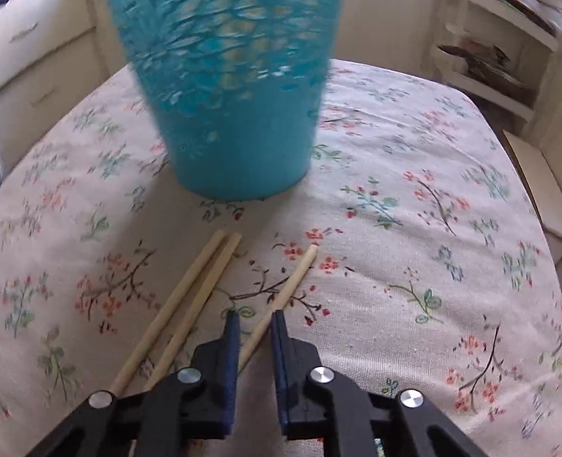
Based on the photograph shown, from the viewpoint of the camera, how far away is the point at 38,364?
99 mm

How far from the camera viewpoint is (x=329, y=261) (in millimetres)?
148

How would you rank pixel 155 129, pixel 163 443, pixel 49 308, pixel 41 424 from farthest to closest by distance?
pixel 155 129 > pixel 49 308 > pixel 41 424 > pixel 163 443

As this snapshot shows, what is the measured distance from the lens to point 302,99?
0.434 feet

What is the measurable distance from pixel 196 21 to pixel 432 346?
0.563 ft

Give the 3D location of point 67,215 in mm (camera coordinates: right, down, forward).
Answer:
(-151, -13, 164)

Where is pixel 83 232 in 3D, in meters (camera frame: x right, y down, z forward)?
(-0.127, 0.000, 0.155)

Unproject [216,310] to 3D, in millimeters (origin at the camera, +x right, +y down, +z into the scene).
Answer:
(-30, 38, 129)

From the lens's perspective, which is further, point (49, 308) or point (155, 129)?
point (155, 129)

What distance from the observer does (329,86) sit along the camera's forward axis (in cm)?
27.8

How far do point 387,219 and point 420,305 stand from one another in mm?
57

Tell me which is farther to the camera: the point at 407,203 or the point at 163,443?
the point at 407,203

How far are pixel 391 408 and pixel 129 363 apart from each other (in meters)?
0.110

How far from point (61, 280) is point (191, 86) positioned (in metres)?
0.131

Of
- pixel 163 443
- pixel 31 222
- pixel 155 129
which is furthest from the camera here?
pixel 155 129

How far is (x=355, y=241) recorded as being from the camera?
0.156m

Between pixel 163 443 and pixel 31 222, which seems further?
pixel 31 222

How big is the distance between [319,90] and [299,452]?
0.170 meters

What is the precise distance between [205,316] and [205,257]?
0.104 ft

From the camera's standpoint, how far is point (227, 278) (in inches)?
5.54

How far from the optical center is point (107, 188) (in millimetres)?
180

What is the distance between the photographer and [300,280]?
0.142 m

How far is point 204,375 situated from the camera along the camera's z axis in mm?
75
